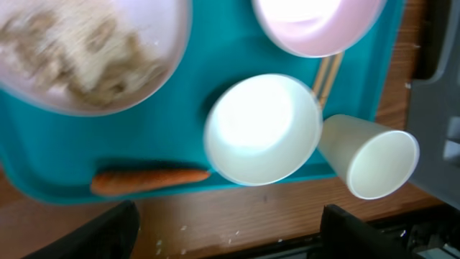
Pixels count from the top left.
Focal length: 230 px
distance from fingertips to the carrot near (113, 183) (cm): 19.5
the smaller white bowl near (264, 126) camera depth (cm): 27.6
required lateral move for the smaller white bowl near (264, 126): right
fingertip-to-large white bowl near (160, 18) distance (cm): 19.2
